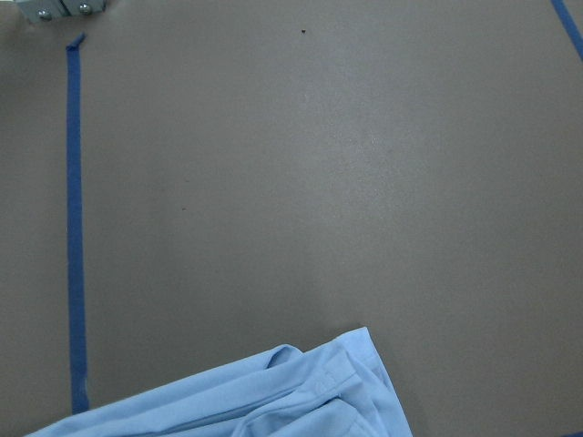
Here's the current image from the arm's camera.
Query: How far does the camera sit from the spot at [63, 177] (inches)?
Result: The camera is 11.9 inches from the spot at [63, 177].
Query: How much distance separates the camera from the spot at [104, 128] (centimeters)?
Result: The depth is 31.5 centimeters.
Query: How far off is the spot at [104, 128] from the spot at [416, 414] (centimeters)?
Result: roughly 28.9 centimeters
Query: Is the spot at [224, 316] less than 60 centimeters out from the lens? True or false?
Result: true
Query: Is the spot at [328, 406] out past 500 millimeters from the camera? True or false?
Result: false
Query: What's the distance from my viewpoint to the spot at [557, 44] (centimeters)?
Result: I'd estimate 33.8 centimeters.
